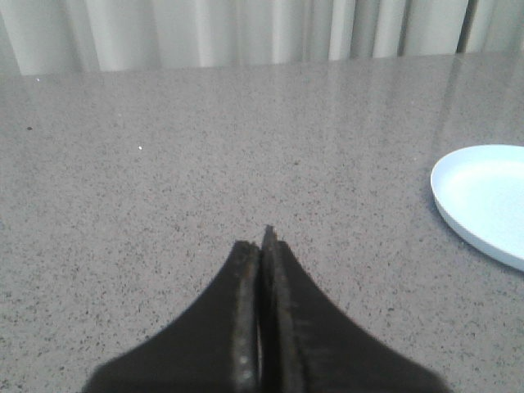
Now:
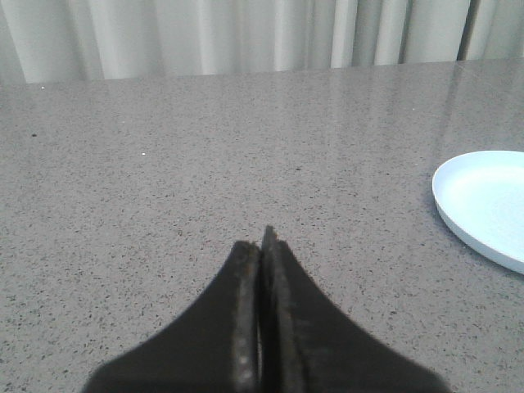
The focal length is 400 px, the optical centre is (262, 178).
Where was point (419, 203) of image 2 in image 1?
[418, 198]
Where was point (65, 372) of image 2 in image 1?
[62, 369]
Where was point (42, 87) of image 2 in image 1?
[38, 79]
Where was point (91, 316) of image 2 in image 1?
[87, 312]
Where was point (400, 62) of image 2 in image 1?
[399, 55]
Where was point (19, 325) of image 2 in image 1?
[15, 321]
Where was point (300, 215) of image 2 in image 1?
[297, 210]
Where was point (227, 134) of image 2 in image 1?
[224, 128]
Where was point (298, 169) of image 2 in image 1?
[296, 164]
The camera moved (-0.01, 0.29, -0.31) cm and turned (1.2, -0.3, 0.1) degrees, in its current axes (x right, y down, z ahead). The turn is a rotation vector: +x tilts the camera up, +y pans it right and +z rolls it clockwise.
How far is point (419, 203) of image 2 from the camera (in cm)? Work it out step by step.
Match in image 1: (418, 198)
Lens distortion: small
With the camera's turn undone = (418, 198) rotated by (-1.2, 0.3, -0.1) degrees = (421, 206)
Parallax in y = 206 - 203 = 3 px, too small to triangulate
Estimated depth ~ 39.8 cm
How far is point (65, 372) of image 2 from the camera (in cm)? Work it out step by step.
Match in image 1: (62, 369)
Lens distortion: small
With the camera's turn undone = (62, 369) rotated by (-1.2, 0.3, -0.1) degrees = (63, 379)
Parallax in y = 379 - 372 = 7 px, too small to triangulate
Estimated depth ~ 25.7 cm
